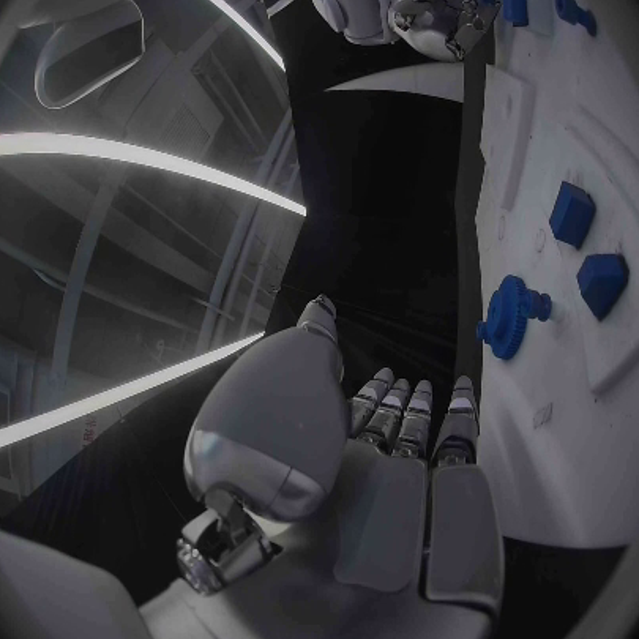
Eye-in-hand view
- Find the distance between the surface at (341, 224) and the camera. Measure in feet. Round it. Reply in plain English.
- Depth: 6 feet.
- Is the surface at (409, 289) at less than 3 feet from the camera? (yes/no)
- no
- How far is the surface at (139, 325) from me, looking through this camera, in feet? Round it. Reply in plain English.
- Depth: 6 feet.
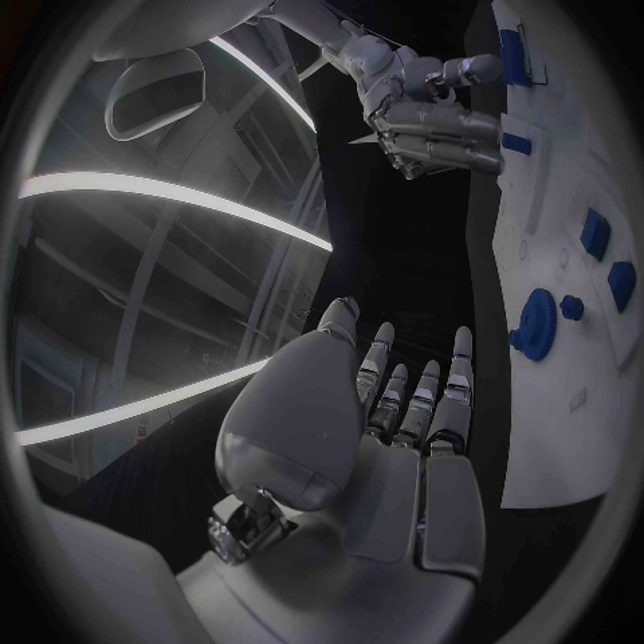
- Find the distance between the surface at (333, 144) and the camera. Measure in feet. Round it. Reply in plain English.
- Depth: 4 feet.
- Is the surface at (322, 122) at less than 6 feet from the camera? (yes/no)
- yes
- How far is the surface at (352, 193) from me, looking through this camera, in feet? Round it. Reply in plain English.
- Depth: 5 feet.
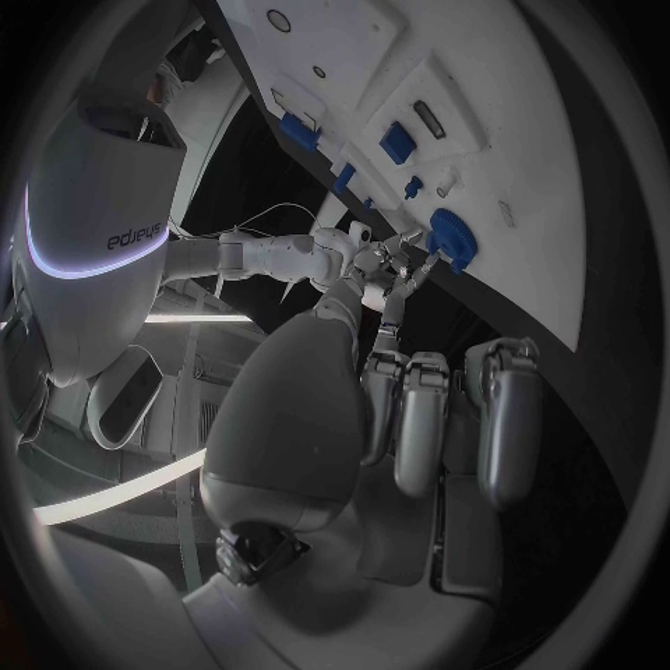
- Find the distance between the surface at (214, 373) and the camera. Measure in feet. Round it. Reply in plain English.
- Depth: 8 feet.
- Is the surface at (239, 349) at less than 5 feet from the camera? (yes/no)
- no
- How far is the surface at (244, 176) from me, looking through this camera, in feet? Round it. Reply in plain English.
- Depth: 4 feet.
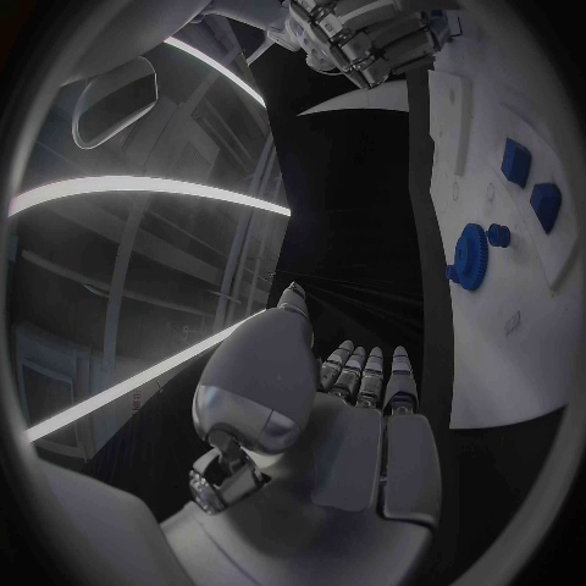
- Find the distance between the surface at (359, 264) and the camera. Measure in feet. Round it. Reply in plain English.
- Depth: 4 feet.
- Is the surface at (318, 150) at less than 3 feet from the camera? (yes/no)
- no
- How far is the surface at (361, 204) from me, looking through this camera, in feet? Round it. Reply in plain English.
- Depth: 5 feet.
